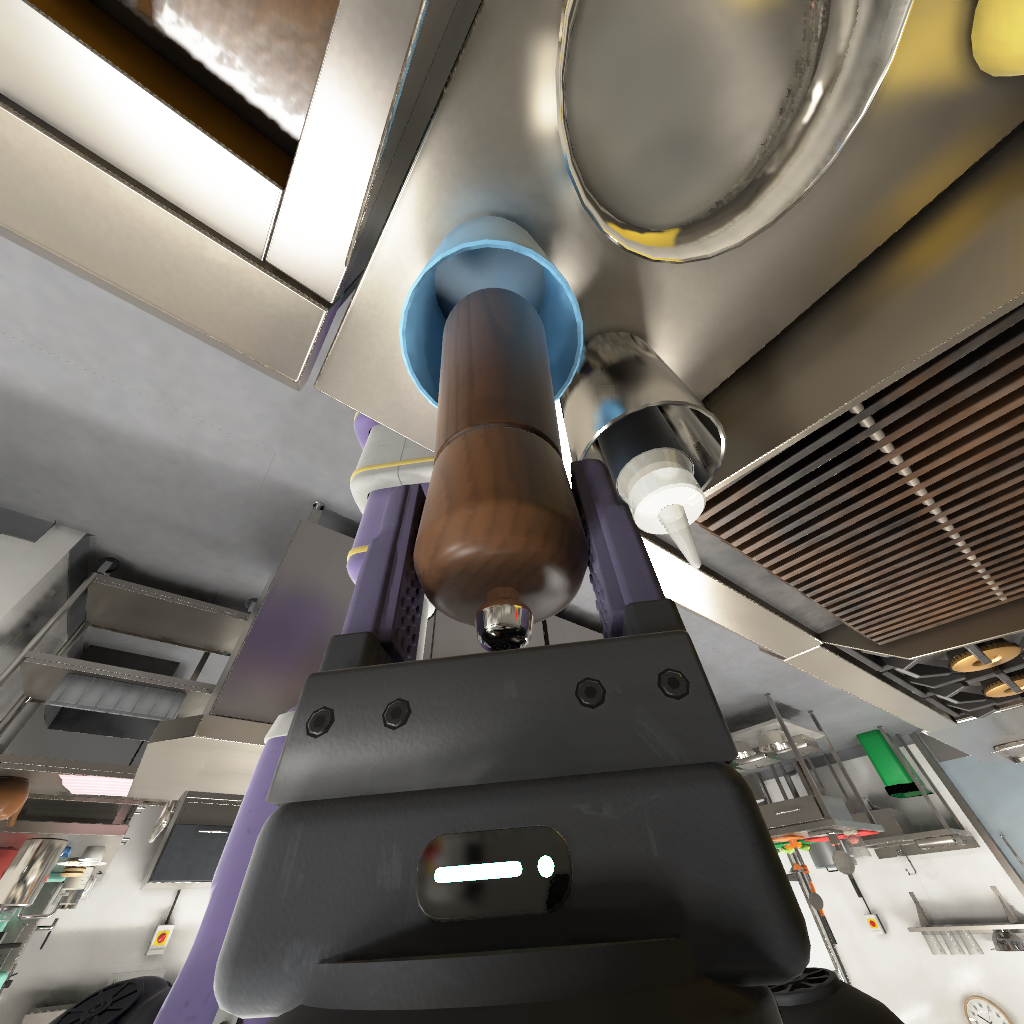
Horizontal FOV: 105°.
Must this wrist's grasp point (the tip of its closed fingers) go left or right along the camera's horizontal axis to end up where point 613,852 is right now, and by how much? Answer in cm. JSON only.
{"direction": "right", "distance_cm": 1.7}

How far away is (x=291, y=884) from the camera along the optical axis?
5.0 centimetres

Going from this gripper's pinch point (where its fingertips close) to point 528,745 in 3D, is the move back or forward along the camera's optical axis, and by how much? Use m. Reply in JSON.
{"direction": "back", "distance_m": 0.072}

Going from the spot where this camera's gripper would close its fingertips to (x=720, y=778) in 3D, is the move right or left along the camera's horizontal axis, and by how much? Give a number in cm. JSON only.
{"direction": "right", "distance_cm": 3.2}

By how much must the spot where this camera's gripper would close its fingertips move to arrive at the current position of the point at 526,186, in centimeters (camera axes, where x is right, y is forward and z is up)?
(1.4, 13.2, 21.0)

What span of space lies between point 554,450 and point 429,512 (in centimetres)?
4.5

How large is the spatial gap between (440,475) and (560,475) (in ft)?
0.11

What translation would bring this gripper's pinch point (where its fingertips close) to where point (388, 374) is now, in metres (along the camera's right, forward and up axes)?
(-0.104, 0.215, 0.114)

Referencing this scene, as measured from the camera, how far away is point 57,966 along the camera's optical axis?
2.46 m

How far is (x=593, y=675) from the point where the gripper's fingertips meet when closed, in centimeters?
7.6

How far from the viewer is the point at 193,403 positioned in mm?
1299

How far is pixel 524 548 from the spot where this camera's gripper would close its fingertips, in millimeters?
44

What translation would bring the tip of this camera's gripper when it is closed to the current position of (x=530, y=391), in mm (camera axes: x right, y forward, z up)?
(11, 6, 35)

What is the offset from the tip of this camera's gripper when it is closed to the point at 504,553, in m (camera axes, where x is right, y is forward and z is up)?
(0.003, -0.041, -0.016)

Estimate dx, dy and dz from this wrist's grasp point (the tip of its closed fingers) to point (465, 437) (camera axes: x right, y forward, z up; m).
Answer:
(-0.009, -0.014, 0.015)

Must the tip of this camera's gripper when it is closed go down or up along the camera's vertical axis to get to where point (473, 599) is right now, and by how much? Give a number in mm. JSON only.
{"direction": "down", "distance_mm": 30}

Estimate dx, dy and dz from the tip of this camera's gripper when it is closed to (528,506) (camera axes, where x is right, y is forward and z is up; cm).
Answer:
(0.8, -3.8, -0.6)

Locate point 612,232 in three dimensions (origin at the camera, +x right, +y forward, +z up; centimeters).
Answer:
(6.2, 24.2, 17.3)

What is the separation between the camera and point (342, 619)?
133.6cm

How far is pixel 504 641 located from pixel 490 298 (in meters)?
0.16
